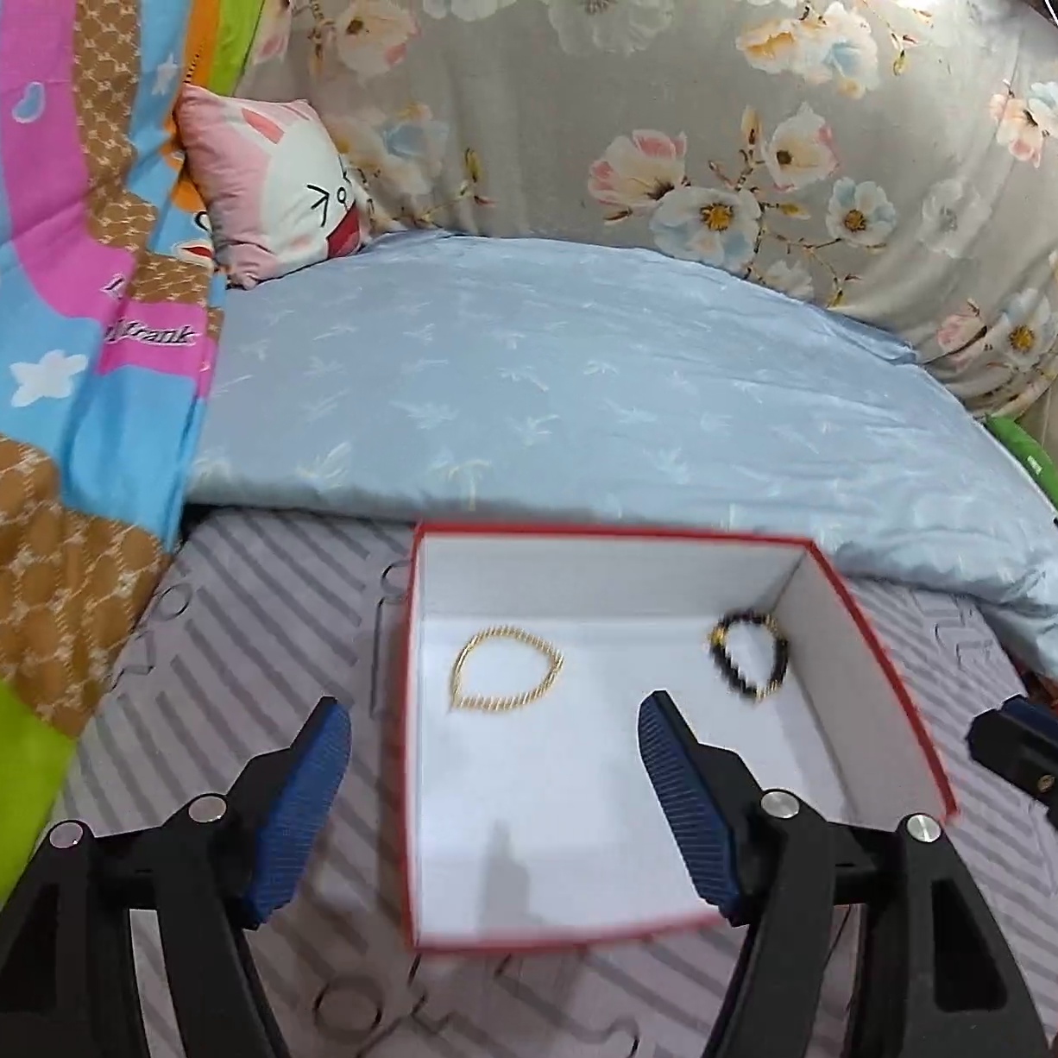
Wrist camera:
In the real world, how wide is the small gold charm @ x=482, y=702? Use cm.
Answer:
Around 5.6 cm
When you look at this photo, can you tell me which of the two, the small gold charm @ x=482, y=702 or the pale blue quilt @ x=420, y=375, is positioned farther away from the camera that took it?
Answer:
The pale blue quilt
